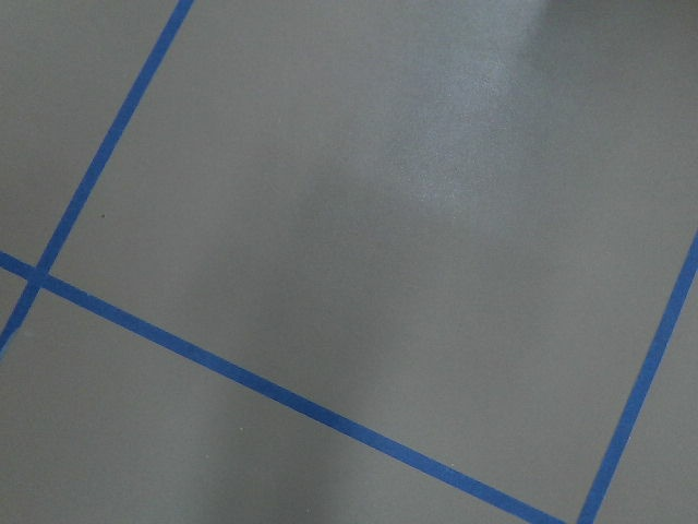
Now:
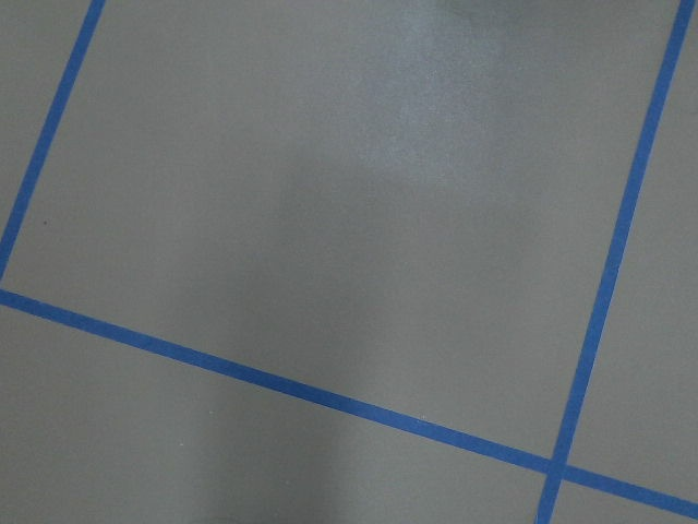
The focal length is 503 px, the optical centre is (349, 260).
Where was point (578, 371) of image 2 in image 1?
[611, 440]
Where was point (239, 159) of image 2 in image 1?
[302, 181]
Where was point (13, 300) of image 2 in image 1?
[60, 288]
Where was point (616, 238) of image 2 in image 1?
[667, 312]
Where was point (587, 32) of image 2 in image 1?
[664, 103]
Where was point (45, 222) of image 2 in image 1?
[102, 215]
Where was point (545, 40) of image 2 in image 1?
[622, 106]
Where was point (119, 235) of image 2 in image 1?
[174, 238]
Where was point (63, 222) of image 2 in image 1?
[120, 218]
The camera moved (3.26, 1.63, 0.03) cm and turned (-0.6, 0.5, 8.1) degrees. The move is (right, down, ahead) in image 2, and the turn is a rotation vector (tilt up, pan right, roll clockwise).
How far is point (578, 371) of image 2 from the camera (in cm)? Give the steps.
Match in image 1: (611, 440)
Lens distortion: small
With the camera's turn undone = (611, 440) rotated by (0.6, -0.5, -8.1) degrees = (627, 395)
Disparity in x = 627 - 578 = 49 px
Pixels from centre = 627 - 349 = 278 px
Depth = (focal length * move right - pixels from centre * move ahead) / disparity = (503 * 3.26 - 278 * 0.03) / 49 = (1639.78 - 8.34) / 49 = 1631.44 / 49 = 33.3 cm
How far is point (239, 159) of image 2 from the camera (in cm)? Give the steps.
Match in image 1: (302, 181)
Lens distortion: small
With the camera's turn undone = (302, 181) rotated by (0.6, -0.5, -8.1) degrees = (286, 183)
Disparity in x = 286 - 239 = 47 px
Pixels from centre = 286 - 349 = -63 px
Depth = (focal length * move right - pixels from centre * move ahead) / disparity = (503 * 3.26 - (-63) * 0.03) / 47 = (1639.78 - (-1.89)) / 47 = 1641.67 / 47 = 34.9 cm
